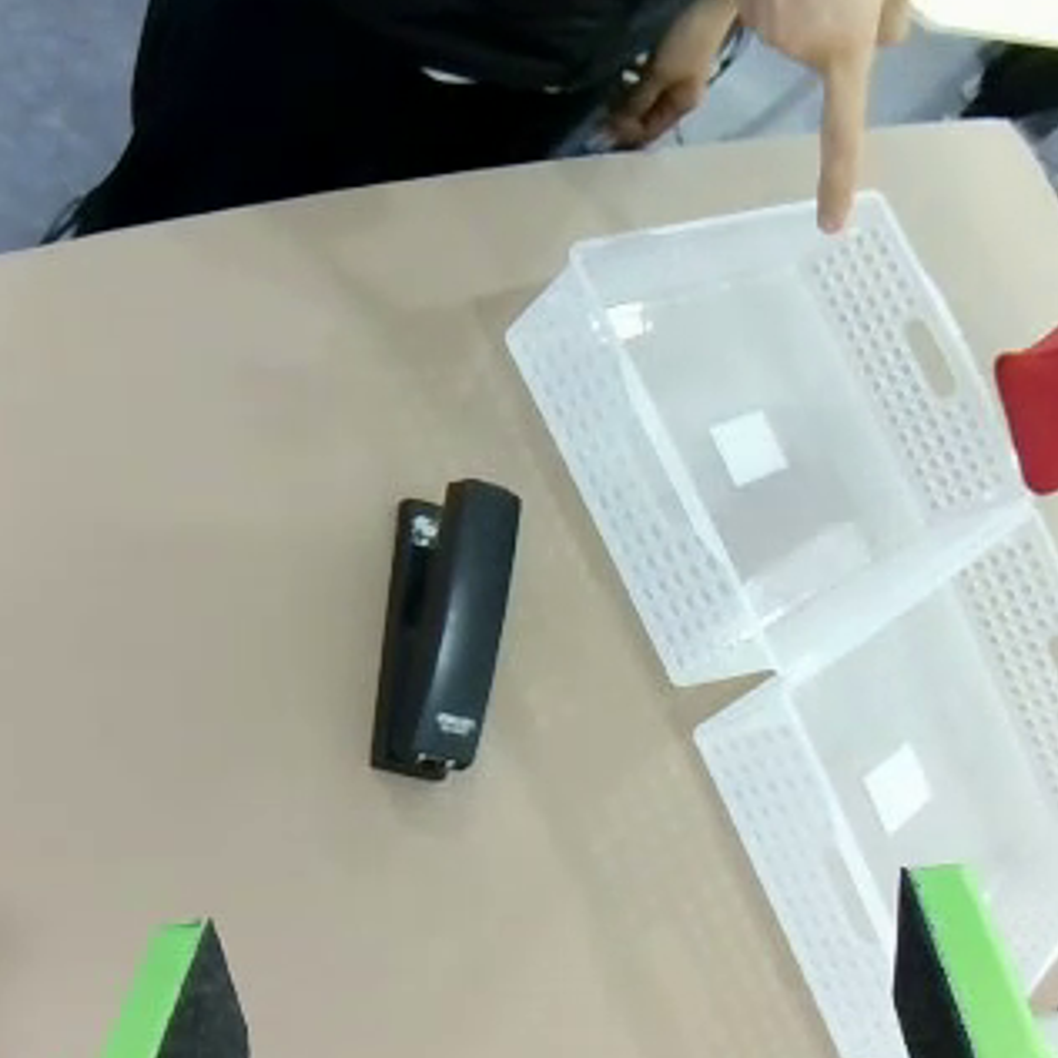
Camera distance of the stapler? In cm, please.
46.2 centimeters
